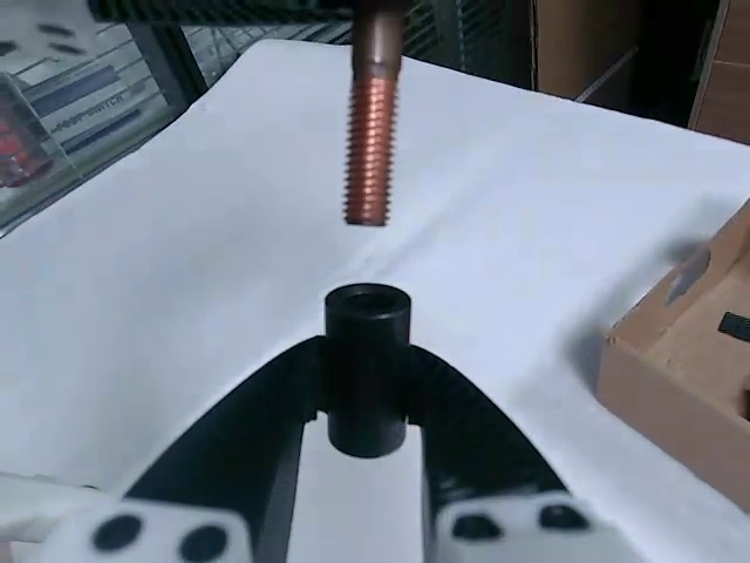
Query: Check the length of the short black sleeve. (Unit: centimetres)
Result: 4.6
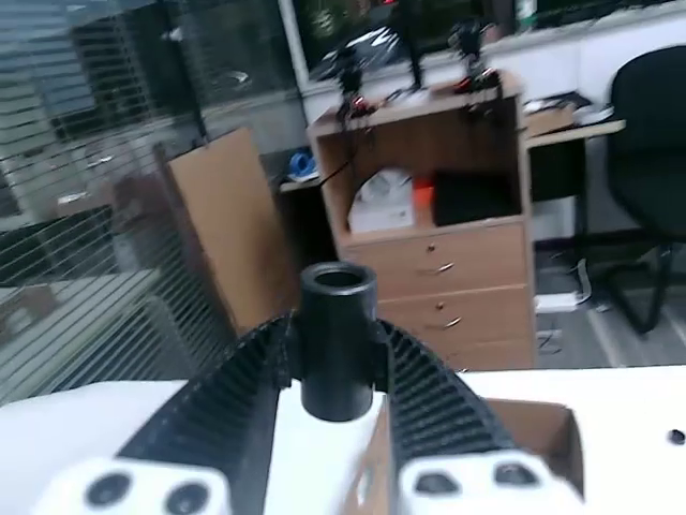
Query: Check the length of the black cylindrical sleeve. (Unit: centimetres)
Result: 4.6
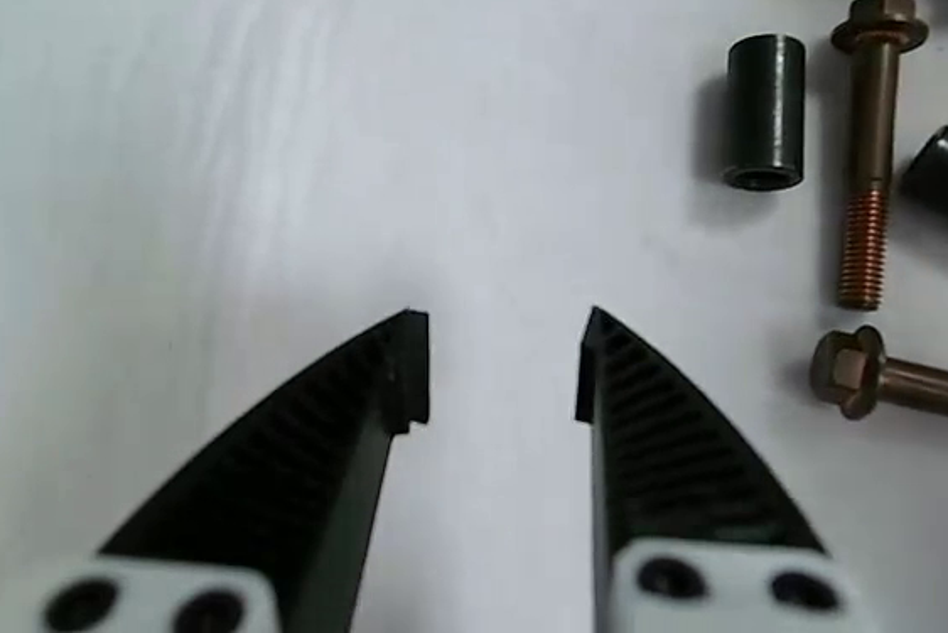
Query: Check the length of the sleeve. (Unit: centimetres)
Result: 3.7
